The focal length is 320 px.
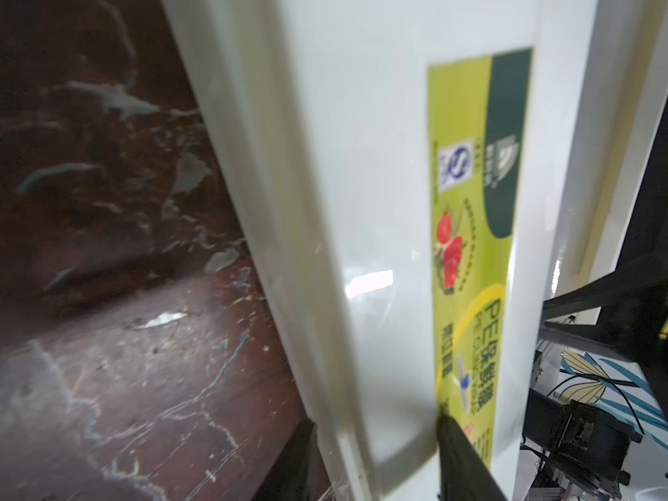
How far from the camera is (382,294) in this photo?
65 millimetres

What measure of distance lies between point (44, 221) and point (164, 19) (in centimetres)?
6.3

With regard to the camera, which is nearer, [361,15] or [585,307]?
[361,15]

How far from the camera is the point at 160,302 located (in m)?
0.121

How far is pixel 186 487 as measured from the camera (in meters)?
0.148

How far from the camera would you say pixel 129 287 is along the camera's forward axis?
114mm

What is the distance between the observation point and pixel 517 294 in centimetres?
9.1

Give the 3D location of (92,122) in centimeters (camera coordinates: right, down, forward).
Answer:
(-6.6, -3.3, 9.8)

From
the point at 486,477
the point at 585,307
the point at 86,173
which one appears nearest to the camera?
the point at 486,477

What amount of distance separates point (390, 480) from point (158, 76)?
0.420 feet

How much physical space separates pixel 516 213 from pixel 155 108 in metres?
0.109

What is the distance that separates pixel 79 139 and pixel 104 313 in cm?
5.0

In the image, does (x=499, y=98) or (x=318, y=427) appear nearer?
(x=499, y=98)

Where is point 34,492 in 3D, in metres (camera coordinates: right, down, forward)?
(-0.093, 0.071, 0.114)

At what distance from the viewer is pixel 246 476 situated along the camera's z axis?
16.8cm

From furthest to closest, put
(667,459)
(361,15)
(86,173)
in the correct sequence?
(667,459)
(86,173)
(361,15)

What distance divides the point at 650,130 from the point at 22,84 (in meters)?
0.322

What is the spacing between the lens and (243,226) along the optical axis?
5.12 inches

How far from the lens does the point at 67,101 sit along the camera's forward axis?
94 millimetres

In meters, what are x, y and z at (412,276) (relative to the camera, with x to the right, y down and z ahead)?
(0.017, 0.005, 0.067)

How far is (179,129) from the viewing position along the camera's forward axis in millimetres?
110

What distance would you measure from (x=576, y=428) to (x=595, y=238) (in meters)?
0.287

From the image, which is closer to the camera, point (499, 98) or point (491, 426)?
point (499, 98)
